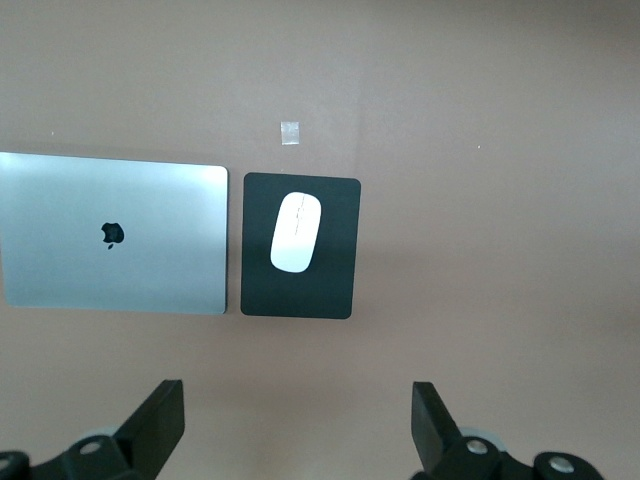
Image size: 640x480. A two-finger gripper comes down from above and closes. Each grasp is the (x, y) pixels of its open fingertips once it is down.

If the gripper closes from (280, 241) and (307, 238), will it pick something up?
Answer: No

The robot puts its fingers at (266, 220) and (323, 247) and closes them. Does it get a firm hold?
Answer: Yes

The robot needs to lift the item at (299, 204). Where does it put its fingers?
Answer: [[268, 225], [322, 237]]

